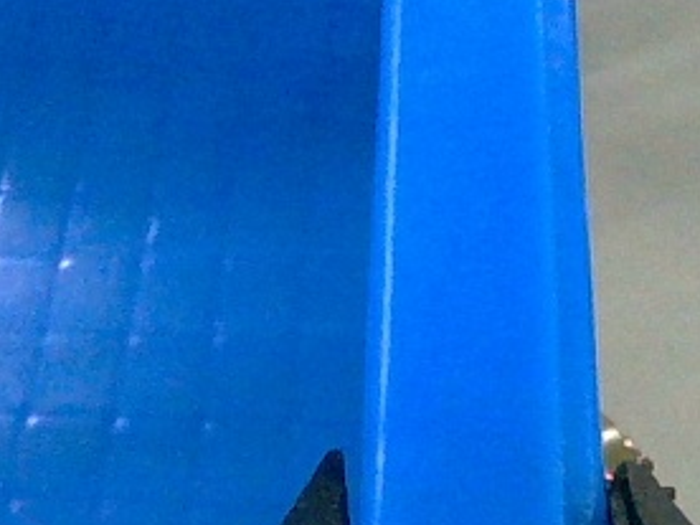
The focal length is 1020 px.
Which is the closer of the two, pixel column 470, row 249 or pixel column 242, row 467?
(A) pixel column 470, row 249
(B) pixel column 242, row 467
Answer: (A)
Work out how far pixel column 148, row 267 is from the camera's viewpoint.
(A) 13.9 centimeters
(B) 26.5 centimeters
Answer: (B)
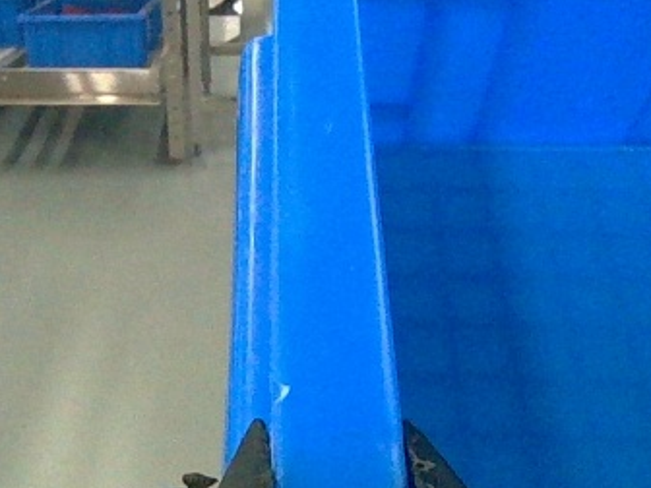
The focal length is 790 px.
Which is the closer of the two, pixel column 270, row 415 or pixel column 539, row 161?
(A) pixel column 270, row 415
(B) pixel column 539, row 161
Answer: (A)
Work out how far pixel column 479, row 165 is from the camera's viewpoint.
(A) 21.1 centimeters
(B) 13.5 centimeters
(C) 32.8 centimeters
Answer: (C)
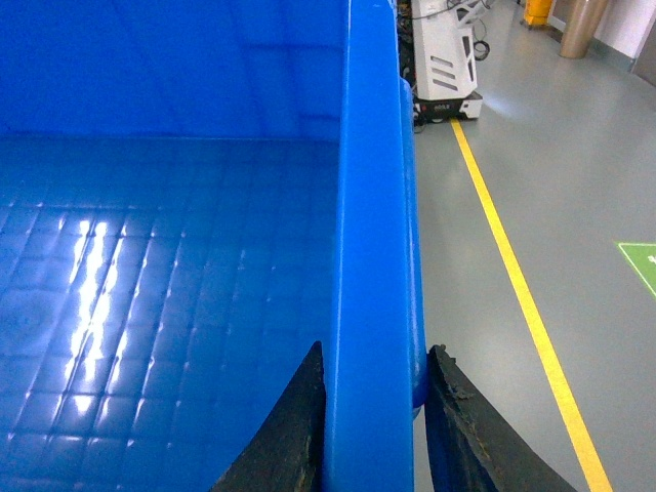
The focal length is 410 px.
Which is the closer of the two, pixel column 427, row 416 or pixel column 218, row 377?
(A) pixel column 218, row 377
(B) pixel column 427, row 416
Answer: (B)
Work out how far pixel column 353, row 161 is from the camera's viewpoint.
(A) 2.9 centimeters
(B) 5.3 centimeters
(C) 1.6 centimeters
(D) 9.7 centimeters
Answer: (D)
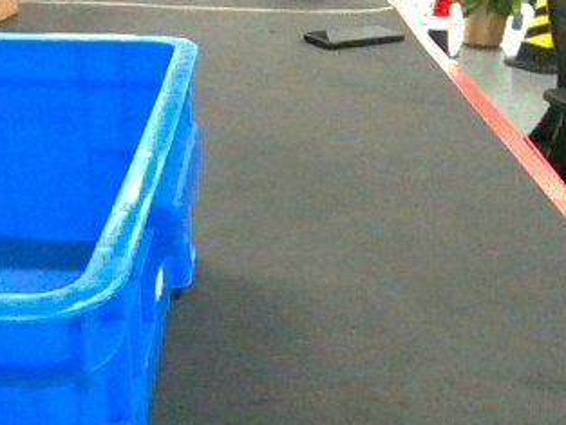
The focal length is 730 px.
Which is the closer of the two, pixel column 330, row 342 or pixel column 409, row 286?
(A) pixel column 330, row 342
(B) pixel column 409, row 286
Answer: (A)
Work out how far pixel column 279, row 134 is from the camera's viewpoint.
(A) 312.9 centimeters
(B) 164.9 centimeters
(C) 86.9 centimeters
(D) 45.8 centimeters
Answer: (C)
